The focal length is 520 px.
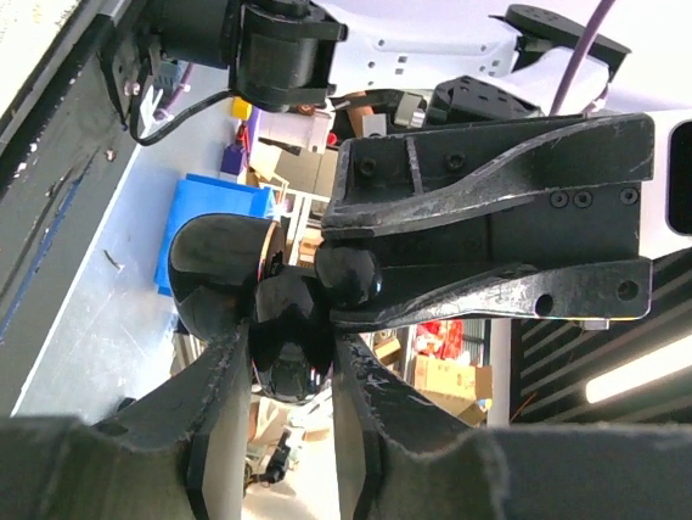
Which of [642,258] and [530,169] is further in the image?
[642,258]

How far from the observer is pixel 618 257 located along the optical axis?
19.2cm

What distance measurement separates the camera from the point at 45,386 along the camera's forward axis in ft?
1.235

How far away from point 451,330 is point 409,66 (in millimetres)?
3994

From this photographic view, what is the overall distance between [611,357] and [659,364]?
48.2cm

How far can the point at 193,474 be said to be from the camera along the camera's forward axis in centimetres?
6.0

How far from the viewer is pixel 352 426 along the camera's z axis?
0.087 metres

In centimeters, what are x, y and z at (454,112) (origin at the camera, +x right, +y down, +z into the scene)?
(6.0, -8.3, 30.2)

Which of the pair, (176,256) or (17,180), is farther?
(17,180)

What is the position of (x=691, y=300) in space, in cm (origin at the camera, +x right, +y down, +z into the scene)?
(182.8, 21.5, 293.4)

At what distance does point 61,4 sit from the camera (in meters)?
0.294

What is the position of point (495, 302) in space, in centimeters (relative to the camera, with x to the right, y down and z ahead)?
(4.4, 1.3, 16.0)

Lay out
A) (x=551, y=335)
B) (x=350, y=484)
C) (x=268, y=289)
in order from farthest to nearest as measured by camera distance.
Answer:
(x=551, y=335), (x=268, y=289), (x=350, y=484)

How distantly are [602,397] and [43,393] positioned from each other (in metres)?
3.519

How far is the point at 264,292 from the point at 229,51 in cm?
34.9

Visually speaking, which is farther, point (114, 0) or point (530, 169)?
point (114, 0)

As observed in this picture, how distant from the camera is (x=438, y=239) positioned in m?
0.195

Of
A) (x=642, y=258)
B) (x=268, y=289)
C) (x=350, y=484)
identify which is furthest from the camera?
(x=642, y=258)

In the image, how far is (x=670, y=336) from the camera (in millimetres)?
3002

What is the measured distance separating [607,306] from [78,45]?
333 mm

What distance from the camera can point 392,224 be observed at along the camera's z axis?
0.411ft

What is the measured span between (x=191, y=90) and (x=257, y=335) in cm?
51.9

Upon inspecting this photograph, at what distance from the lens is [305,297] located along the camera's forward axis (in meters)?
0.128
